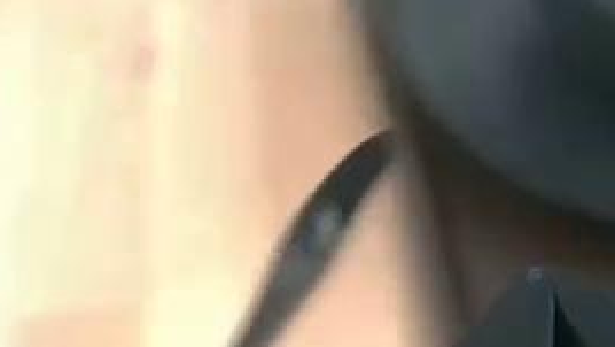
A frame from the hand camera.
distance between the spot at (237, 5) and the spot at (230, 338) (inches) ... 6.9
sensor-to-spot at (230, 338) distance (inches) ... 11.5
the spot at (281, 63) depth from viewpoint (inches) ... 14.6
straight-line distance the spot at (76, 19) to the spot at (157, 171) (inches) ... 3.8
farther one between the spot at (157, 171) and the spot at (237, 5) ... spot at (237, 5)
